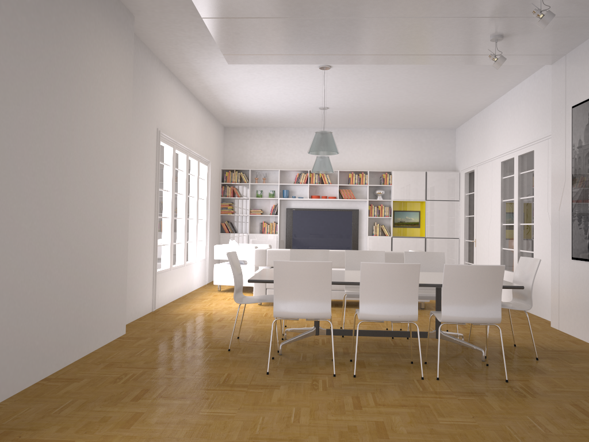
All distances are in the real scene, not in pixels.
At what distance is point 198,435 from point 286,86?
6.43 m

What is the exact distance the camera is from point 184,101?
333 inches

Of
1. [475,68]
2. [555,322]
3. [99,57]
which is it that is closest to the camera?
[99,57]

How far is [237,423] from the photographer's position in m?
3.10

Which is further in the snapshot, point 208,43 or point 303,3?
point 208,43

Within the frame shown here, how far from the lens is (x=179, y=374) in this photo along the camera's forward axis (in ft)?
13.4

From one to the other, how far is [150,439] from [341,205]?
918cm

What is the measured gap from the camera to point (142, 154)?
652 cm

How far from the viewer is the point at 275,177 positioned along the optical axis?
11.8 m

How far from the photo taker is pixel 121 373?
409cm

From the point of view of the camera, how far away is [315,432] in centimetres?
298

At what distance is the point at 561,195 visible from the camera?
6.21 m

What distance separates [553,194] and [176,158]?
5506 millimetres

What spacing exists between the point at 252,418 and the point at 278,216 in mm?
8412

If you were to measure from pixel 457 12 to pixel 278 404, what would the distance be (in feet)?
13.1

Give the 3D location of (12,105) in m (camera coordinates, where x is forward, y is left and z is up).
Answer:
(3.46, 1.91, 0.71)

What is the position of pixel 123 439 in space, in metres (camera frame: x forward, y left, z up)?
(2.84, 0.95, -1.27)

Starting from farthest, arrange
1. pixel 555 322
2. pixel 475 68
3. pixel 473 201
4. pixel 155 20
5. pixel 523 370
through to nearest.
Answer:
pixel 473 201 → pixel 475 68 → pixel 555 322 → pixel 155 20 → pixel 523 370

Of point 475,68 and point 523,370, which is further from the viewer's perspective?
point 475,68

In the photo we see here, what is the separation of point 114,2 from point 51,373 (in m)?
3.54

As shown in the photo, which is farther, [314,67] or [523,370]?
[314,67]

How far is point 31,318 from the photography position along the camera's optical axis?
12.3 ft

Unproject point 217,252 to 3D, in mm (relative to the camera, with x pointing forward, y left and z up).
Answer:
(9138, 1386, -753)
